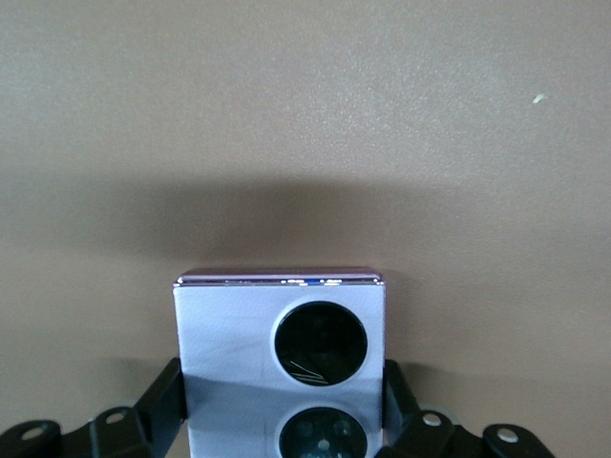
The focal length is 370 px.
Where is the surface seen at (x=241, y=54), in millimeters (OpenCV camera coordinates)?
(-23, -61, 125)

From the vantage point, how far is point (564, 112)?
12.5cm

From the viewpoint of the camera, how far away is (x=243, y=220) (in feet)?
0.45

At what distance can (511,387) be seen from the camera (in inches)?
5.64

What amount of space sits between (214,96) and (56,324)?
10.9 centimetres

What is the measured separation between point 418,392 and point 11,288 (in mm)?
165

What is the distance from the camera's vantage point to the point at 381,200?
132 mm

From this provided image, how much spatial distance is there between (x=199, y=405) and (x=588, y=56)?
17.9 cm

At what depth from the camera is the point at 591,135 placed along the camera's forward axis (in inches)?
4.95

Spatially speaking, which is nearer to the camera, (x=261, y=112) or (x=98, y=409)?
(x=261, y=112)

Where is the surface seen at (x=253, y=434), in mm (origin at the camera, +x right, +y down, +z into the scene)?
(-20, 73, 133)

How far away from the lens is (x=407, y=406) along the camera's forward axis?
11.7cm

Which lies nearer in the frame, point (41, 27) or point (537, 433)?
point (41, 27)

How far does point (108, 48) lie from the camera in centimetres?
12.6

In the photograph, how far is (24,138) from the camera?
133 mm

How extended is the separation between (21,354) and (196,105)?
0.403 feet

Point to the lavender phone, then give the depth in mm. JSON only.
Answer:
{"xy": [282, 358], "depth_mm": 128}
